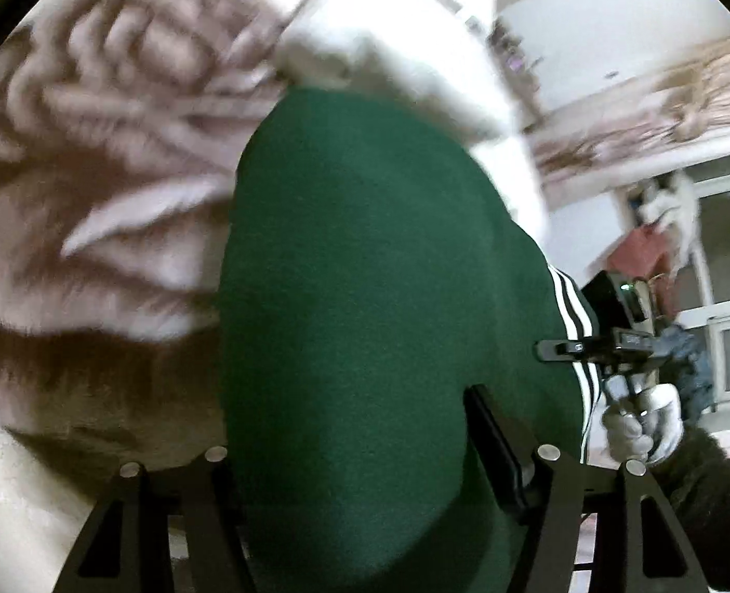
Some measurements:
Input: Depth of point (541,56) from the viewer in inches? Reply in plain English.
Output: Roughly 44.5 in.
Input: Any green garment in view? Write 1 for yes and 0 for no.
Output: 1
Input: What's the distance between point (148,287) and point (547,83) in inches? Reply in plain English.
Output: They're about 79.3 in apart.
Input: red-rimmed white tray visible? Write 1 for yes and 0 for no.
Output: 0
